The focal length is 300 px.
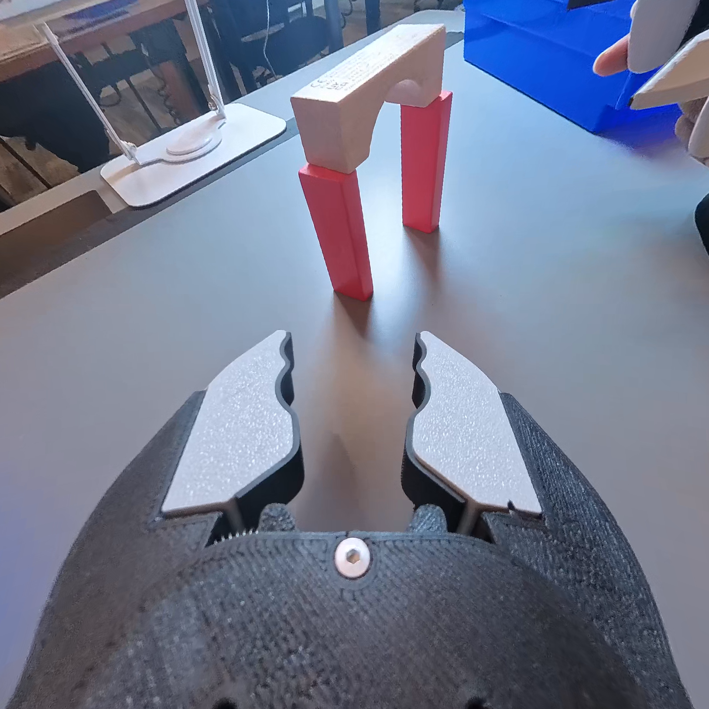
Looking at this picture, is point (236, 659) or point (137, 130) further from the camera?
point (137, 130)

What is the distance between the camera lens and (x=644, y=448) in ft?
0.48

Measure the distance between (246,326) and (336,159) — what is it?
0.437 feet

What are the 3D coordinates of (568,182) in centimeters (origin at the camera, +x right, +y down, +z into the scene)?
(18.5, -14.9, 25.8)

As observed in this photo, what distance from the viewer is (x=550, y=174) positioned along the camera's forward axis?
0.875 ft

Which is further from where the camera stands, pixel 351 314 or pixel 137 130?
pixel 137 130

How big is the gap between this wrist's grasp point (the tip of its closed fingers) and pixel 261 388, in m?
0.06

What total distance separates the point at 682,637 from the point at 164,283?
37.6cm

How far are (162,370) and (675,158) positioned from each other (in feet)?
1.48

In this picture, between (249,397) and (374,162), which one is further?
(374,162)

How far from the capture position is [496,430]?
79 millimetres

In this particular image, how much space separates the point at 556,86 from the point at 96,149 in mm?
2125

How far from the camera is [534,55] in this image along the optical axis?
0.31 metres

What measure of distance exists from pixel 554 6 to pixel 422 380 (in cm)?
40.9

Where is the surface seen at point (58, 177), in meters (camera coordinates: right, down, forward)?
(-2.128, -1.273, 2.138)

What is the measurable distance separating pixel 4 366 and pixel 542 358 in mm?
404

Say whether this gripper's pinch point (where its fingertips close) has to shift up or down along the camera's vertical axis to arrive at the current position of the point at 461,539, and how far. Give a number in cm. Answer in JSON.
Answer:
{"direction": "down", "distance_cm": 4.1}

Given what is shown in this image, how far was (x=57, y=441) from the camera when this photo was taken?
0.20 meters

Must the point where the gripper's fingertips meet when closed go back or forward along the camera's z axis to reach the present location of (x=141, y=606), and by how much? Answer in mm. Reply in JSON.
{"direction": "back", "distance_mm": 100}

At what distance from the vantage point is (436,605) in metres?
0.04

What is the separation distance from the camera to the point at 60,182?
2113 millimetres

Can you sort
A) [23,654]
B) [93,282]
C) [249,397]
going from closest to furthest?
1. [249,397]
2. [23,654]
3. [93,282]

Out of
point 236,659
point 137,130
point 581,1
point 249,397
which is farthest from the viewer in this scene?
point 137,130

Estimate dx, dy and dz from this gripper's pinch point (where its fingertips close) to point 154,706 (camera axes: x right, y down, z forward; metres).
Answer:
(-0.024, 0.051, -0.108)

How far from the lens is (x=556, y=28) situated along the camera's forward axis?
11.06 inches

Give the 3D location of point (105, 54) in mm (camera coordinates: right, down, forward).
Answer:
(-933, -1124, 1116)

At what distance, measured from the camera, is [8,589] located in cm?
15.7
